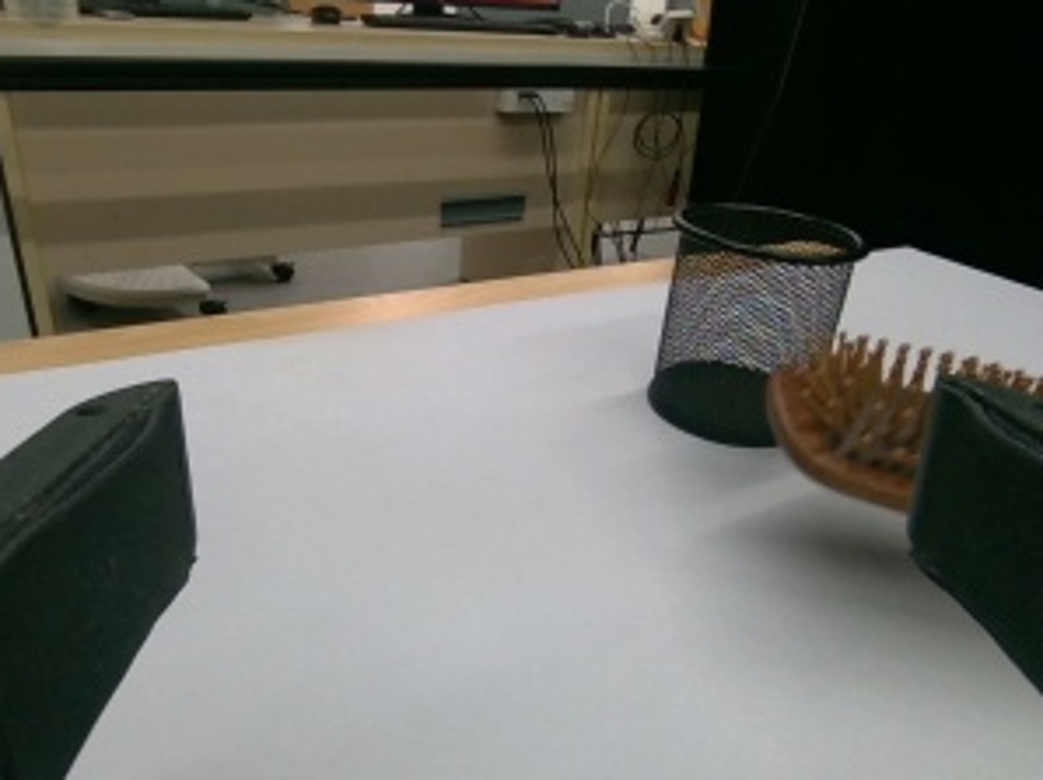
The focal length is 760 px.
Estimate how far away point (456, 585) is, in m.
0.270
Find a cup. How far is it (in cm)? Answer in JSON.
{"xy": [764, 260], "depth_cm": 32.6}
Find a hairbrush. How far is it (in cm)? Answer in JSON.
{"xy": [848, 400], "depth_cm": 27.4}
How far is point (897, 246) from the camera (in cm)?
152.9
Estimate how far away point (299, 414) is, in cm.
37.2
